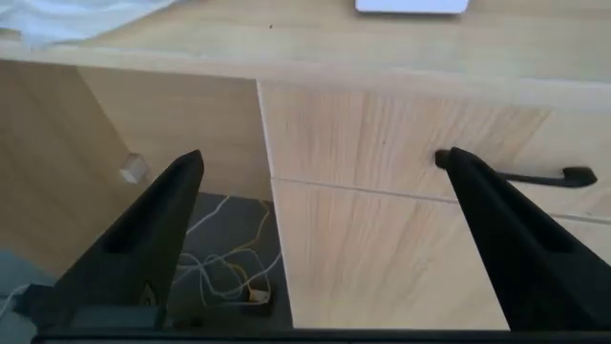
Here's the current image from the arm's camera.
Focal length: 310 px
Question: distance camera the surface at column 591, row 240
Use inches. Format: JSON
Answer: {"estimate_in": 15.3}

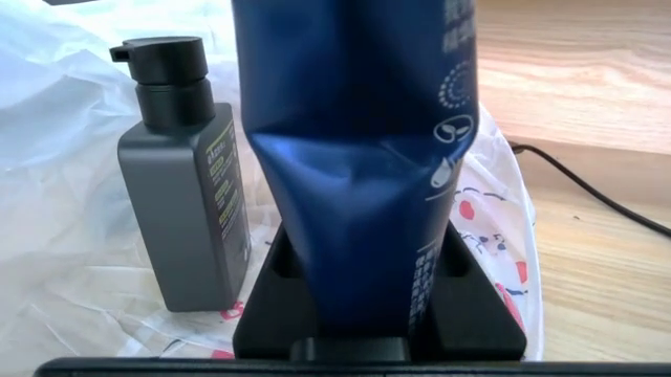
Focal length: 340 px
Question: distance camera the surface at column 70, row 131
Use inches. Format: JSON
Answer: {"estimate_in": 7.6}

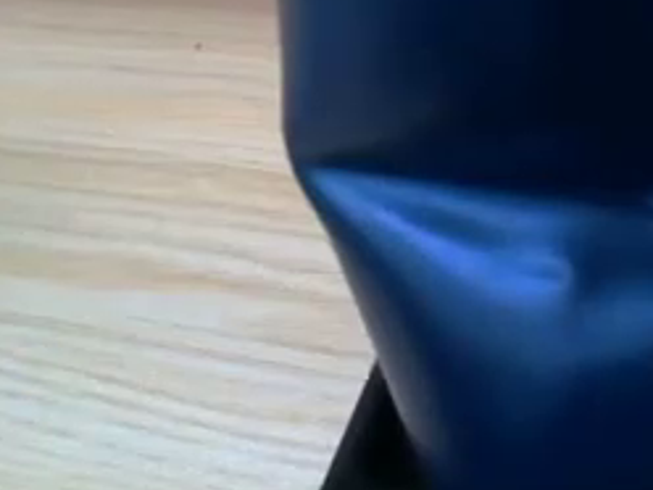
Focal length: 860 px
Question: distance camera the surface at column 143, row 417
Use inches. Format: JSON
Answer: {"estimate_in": 8.7}

